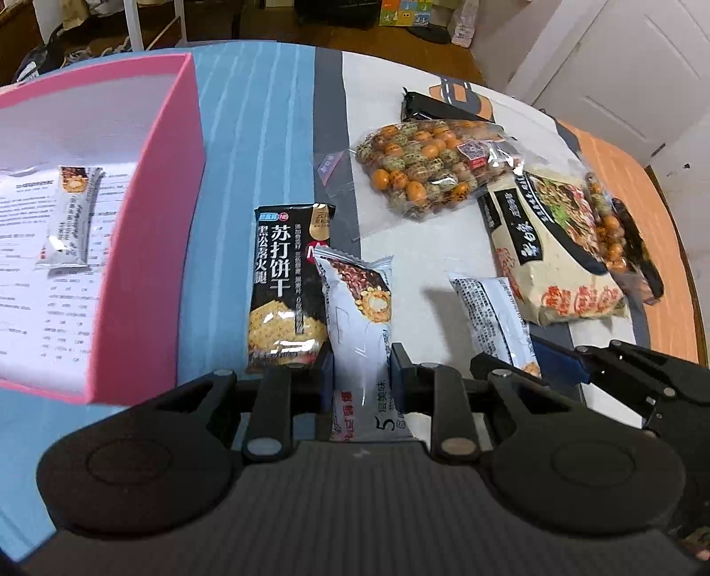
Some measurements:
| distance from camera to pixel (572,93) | 977mm. |
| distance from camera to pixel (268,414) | 72mm. |
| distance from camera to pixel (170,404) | 71mm. |
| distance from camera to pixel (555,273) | 212mm. |
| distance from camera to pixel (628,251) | 246mm. |
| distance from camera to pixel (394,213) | 260mm. |
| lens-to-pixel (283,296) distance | 205mm. |
